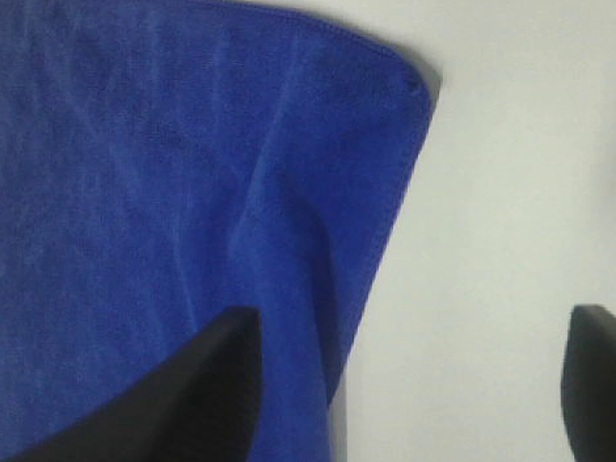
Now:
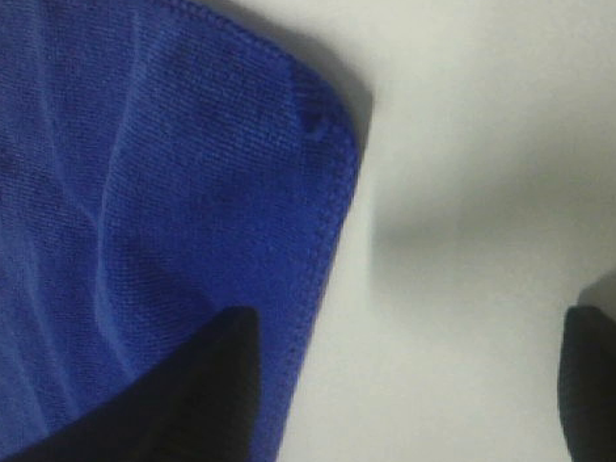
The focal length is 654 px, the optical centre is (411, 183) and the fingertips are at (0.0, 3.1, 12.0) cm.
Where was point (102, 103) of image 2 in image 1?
[259, 94]
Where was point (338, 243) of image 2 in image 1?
[414, 169]
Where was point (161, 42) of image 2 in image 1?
[313, 52]
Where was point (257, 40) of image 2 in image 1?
[377, 46]
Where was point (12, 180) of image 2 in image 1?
[180, 151]
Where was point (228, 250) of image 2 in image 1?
[341, 180]
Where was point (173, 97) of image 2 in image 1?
[320, 82]
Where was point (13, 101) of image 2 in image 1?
[188, 98]
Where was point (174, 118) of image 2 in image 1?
[319, 95]
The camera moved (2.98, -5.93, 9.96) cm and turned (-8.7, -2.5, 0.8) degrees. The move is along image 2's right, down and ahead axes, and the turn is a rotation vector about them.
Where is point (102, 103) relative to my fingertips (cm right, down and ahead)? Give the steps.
Match in image 1: (259, 94)
Lens distortion: small
Corrected for the turn = (259, 94) rotated by (8.7, 2.5, -0.8) degrees = (282, -7)
Shift in x = 282 − 102 = 180 px
Pixels from centre = 282 − 411 = -129 px
Depth = (focal length × move right − pixels from centre × move ahead) ÷ shift = (654 × 2.98 − (-129) × 9.96) ÷ 180 = (1948.92 − (-1284.84)) ÷ 180 = 3233.76 ÷ 180 = 18.0 cm
Right of the camera = (x − centre x) × depth ÷ focal length = (102 − 411) × 18.0 ÷ 654 = -8.5 cm
Down from the camera = (y − centre y) × depth ÷ focal length = (103 − 183) × 18.0 ÷ 654 = -2.2 cm
Offset = (right, down, depth) − fingertips = (-8.5, -2.2, 18.0) − (0.0, 3.1, 12.0) = (-8.5, -5.3, 6.0) cm
Between the fingers? no
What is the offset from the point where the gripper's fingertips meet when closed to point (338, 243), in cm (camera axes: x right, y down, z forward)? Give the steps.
Match in image 1: (414, 169)
Lens distortion: small
Corrected for the turn = (414, 169) rotated by (8.7, 2.5, -0.8) degrees = (442, 68)
Shift in y = 68 − 243 = -175 px
Pixels from centre = 68 − 183 = -115 px
Depth = (focal length × move down − pixels from centre × move ahead) ÷ shift = (654 × (-5.93) − (-115) × 9.96) ÷ (-175) = (-3878.22 − (-1145.4)) ÷ (-175) = -2732.82 ÷ (-175) = 15.6 cm
Right of the camera = (x − centre x) × depth ÷ focal length = (338 − 411) × 15.6 ÷ 654 = -1.7 cm
Down from the camera = (y − centre y) × depth ÷ focal length = (243 − 183) × 15.6 ÷ 654 = 1.4 cm
Offset = (right, down, depth) − fingertips = (-1.7, 1.4, 15.6) − (0.0, 3.1, 12.0) = (-1.7, -1.7, 3.6) cm
Between the fingers? no
